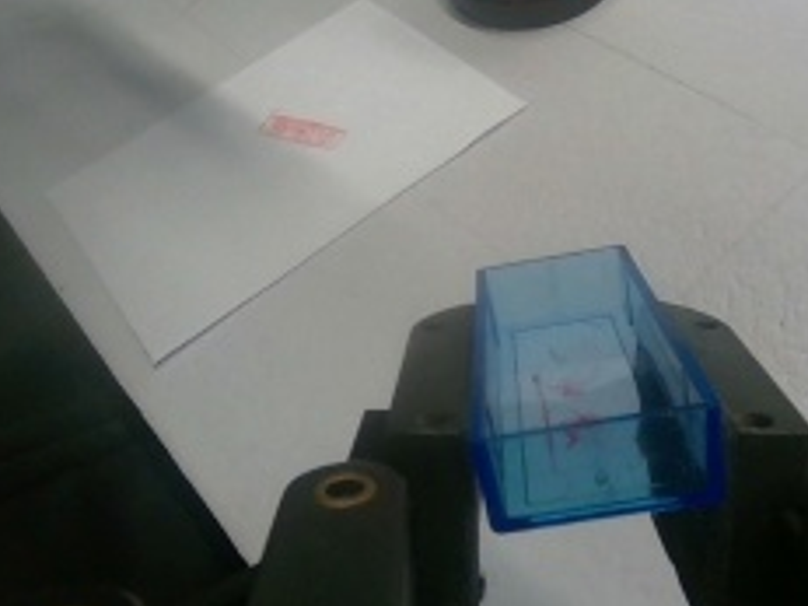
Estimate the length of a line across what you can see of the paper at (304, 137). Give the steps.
True size ≈ 14.7 cm
Opposite edges: (101, 279), (437, 46)
Apparent size = √((437 − 101)² + (279 − 46)²) = 409 px
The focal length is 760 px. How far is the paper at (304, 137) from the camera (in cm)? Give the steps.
Distance from the camera = focal length × true size / apparent size = 760 × 14.7 / 409 = 27.3 cm
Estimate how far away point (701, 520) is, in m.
0.081
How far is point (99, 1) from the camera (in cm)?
34.8
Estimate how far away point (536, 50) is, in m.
0.281
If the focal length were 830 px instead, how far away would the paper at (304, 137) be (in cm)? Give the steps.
Distance from the camera = focal length × true size / apparent size = 830 × 14.7 / 409 = 29.8 cm
